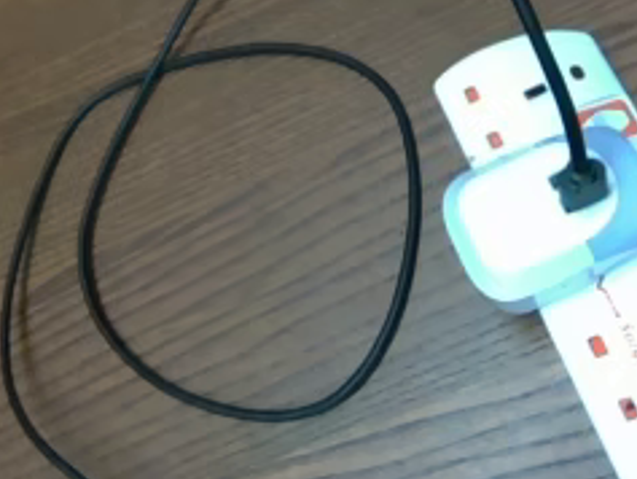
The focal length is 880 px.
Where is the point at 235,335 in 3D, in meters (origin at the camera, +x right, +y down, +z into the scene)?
(-0.038, 0.041, 0.391)

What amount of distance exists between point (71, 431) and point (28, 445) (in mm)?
25

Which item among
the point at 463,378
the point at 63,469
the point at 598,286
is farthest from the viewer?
the point at 63,469

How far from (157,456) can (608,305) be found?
0.652 feet

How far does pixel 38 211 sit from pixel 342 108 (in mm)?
169

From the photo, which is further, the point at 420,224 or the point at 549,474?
the point at 420,224

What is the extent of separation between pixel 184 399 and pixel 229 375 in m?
0.024

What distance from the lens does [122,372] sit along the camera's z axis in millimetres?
405

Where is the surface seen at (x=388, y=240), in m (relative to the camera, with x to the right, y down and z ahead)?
(0.029, 0.000, 0.380)

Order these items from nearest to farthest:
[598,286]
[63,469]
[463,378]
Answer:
[598,286], [463,378], [63,469]

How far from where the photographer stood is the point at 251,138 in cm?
41.5

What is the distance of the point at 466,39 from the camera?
392 millimetres

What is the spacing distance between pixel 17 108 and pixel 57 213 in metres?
0.075

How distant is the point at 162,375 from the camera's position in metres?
0.398

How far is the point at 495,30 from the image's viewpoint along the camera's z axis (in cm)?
38.8

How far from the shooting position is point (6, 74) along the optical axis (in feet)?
1.585

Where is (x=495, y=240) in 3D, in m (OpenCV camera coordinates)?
(0.060, 0.000, 0.306)

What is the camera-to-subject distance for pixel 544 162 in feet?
1.001

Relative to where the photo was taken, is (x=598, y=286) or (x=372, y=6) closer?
(x=598, y=286)

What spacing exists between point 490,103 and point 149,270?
0.176 m

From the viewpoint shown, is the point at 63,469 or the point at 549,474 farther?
the point at 63,469

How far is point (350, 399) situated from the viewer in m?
0.367

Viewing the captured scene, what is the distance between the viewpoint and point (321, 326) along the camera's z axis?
379mm
